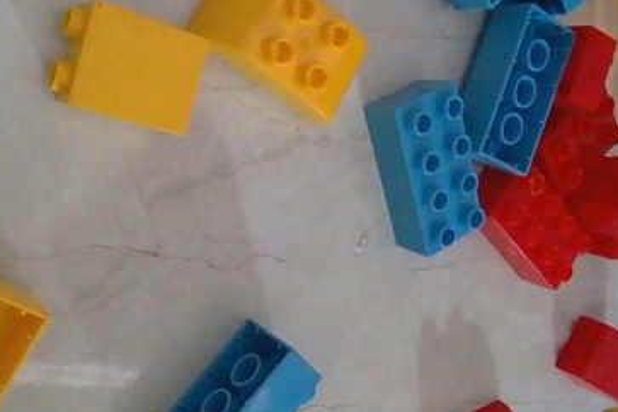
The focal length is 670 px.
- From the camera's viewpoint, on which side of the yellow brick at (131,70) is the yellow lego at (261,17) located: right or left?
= right
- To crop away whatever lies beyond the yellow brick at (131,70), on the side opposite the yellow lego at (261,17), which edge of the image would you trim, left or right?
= left
